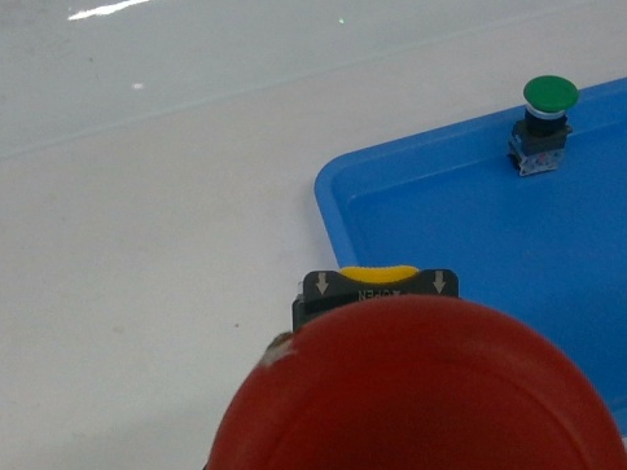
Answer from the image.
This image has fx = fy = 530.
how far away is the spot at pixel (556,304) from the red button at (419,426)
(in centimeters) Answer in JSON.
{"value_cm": 32.9}
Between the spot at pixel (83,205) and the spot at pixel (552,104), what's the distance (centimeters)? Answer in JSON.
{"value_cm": 40.9}
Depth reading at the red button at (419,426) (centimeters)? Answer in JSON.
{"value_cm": 6.3}
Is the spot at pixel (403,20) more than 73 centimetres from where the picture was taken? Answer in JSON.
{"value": false}
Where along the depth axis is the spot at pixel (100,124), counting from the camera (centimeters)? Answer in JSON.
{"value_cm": 55.9}
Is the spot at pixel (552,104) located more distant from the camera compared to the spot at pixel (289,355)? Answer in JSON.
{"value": true}
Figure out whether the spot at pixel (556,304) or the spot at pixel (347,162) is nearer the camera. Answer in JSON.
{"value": "spot at pixel (556,304)"}
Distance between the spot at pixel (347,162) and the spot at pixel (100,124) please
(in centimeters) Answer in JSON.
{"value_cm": 29.3}
